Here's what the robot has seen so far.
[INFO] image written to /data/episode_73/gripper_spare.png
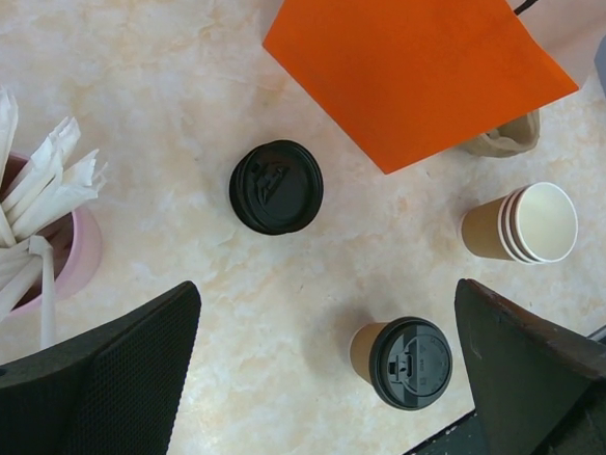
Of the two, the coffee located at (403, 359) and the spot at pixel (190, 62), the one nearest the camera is the coffee located at (403, 359).
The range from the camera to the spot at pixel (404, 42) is 362 millimeters.
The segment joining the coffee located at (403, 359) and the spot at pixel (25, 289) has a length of 315 millimeters.
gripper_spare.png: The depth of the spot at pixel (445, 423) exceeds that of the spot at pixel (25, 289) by 244 millimeters.
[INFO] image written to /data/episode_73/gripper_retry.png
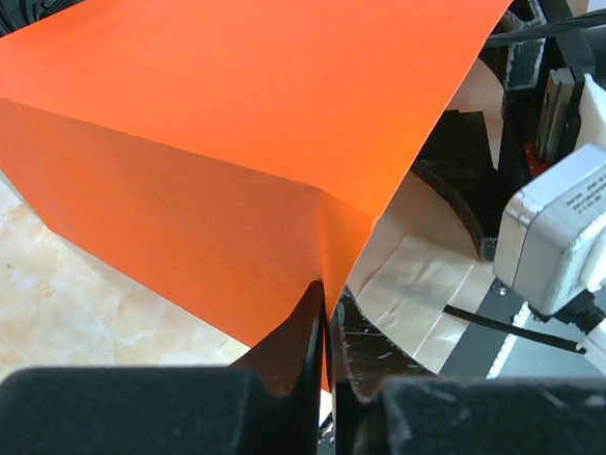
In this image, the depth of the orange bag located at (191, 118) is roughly 143 millimeters.
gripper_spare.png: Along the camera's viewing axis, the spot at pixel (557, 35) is 374 millimeters out.
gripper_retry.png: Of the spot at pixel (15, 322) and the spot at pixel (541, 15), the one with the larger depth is the spot at pixel (15, 322).
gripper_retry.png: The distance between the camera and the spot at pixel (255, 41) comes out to 164 millimeters.
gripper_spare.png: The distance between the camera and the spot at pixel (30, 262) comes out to 325 millimeters.
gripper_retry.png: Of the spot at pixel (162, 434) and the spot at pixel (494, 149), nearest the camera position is the spot at pixel (162, 434).
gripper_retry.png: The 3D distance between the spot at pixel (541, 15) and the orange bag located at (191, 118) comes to 151 millimeters.
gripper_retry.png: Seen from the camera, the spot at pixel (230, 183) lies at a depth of 131 millimeters.
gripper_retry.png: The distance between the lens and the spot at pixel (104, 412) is 32 millimeters.
